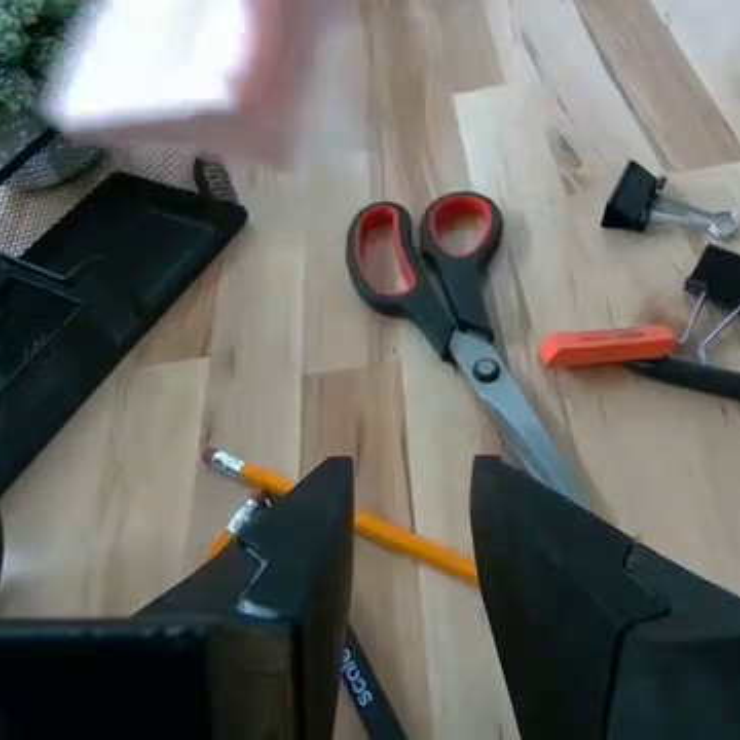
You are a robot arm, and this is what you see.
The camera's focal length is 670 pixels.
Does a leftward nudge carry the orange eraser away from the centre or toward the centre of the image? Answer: toward the centre
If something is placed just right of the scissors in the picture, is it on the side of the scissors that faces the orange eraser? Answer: yes
